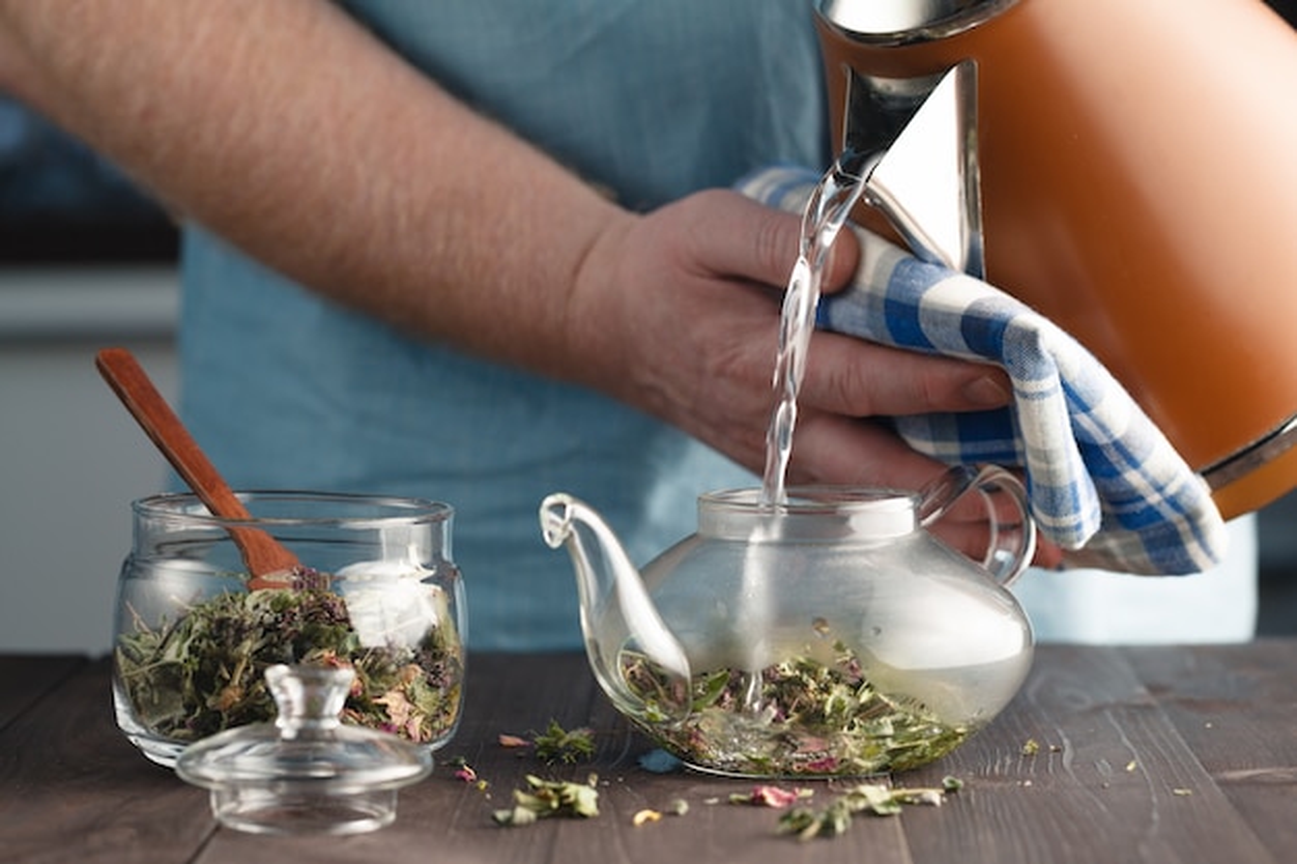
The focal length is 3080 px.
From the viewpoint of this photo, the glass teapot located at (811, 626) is 101.6cm away.
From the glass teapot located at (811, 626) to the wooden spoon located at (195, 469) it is 23.2cm.
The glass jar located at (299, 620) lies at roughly 101.9cm from the camera.
